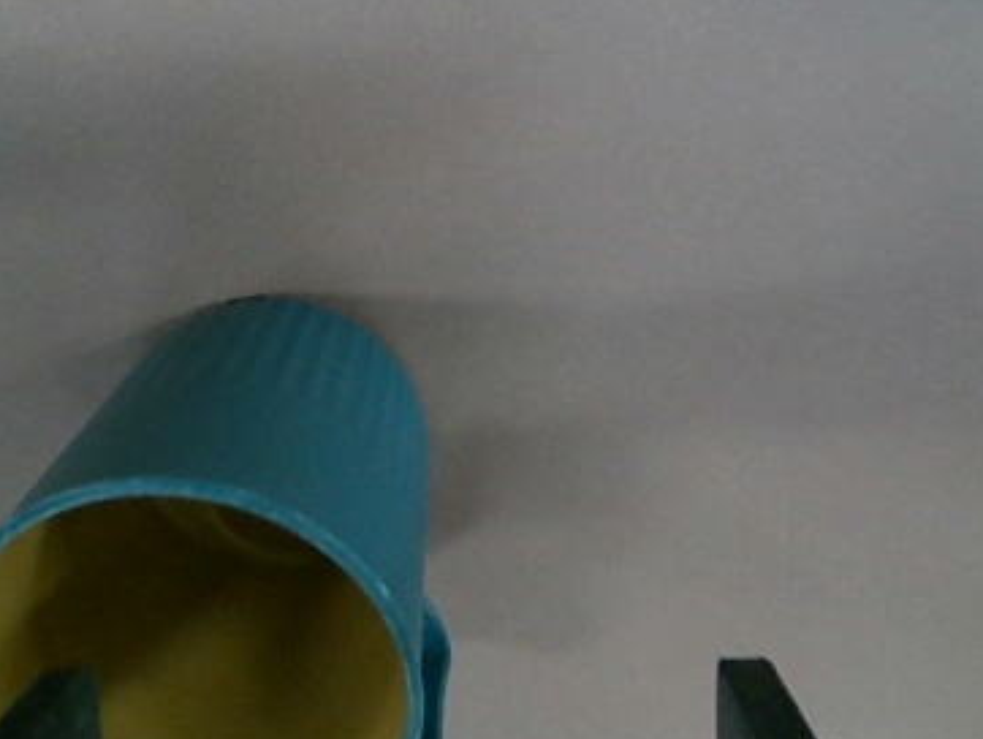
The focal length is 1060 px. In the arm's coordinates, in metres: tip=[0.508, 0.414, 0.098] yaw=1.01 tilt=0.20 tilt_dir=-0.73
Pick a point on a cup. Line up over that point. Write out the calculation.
Cup: pixel (215, 552)
Spot straight below the gripper: (412, 662)
Gap right in the image ≈ -0.055 m
Gap up in the image ≈ -0.030 m, after correcting for the viewing angle (in raw pixels, the point is above the landing spot)
Image right, in the arm's axes = (cos(yaw), sin(yaw)) = (cos(1.01), sin(1.01)) = (0.532, 0.847)
Image up, in the arm's axes = (-sin(yaw), cos(yaw)) = (-0.847, 0.532)
Move = gap right · image right + gap up · image up = -0.055 · (0.532, 0.847) + (-0.030) · (-0.847, 0.532) = (-0.004, -0.063) m
Target = tip + move = (0.508, 0.414) + (-0.004, -0.063) = (0.504, 0.351) m
Length of the move = √((-0.004)² + (-0.063)²) = 0.063 m
Lined up before moving (within 0.02 m)? 0.063 ≥ 0.02, so no
